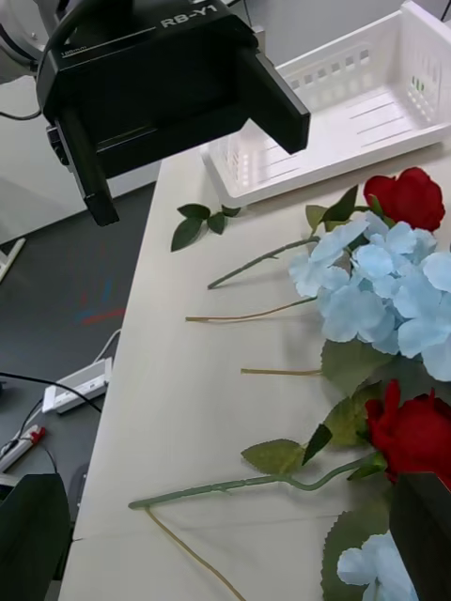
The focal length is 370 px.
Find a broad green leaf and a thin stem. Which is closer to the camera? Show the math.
Broad green leaf: at (282, 455), depth ≈ 33.9 cm
Thin stem: at (307, 240), depth ≈ 50.6 cm
Comparison: 33.9 < 50.6
Closer to the camera: broad green leaf
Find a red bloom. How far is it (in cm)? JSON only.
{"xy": [413, 197], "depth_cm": 39.2}
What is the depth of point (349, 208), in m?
0.444
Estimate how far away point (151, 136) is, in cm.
21.0
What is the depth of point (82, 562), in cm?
35.8
